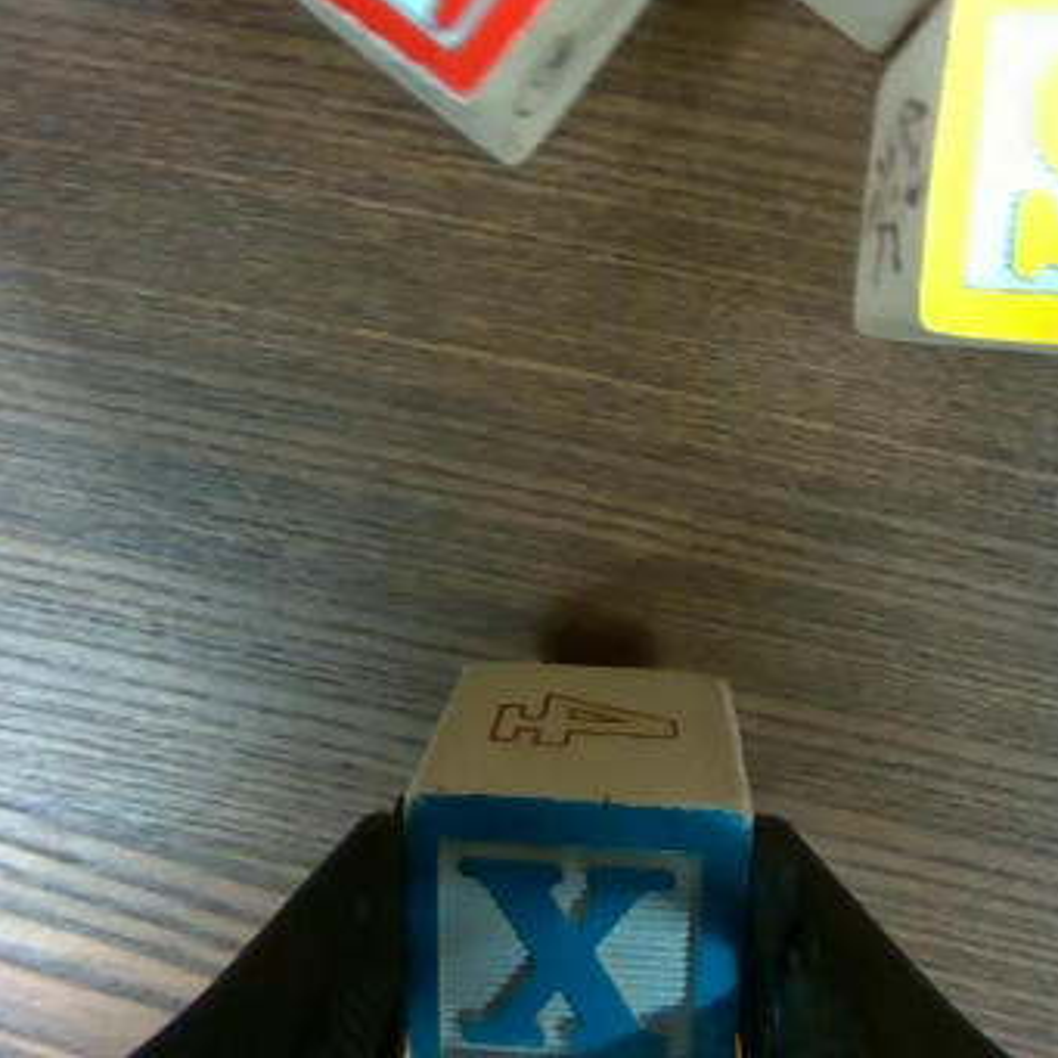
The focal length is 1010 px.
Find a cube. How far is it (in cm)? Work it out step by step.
Location: (575, 798)
Opposite edges: (411, 860), (749, 860)
Size in the image = 749 - 411 = 338 px
Actual size ≈ 2.8 cm
Depth = focal length * actual size / size in the image = 1010 * 2.8 / 338 = 8.4 cm
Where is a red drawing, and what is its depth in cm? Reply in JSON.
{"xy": [569, 718], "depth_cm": 10.0}
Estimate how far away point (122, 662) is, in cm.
12.9
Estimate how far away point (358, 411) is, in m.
0.12
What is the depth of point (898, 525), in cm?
11.7
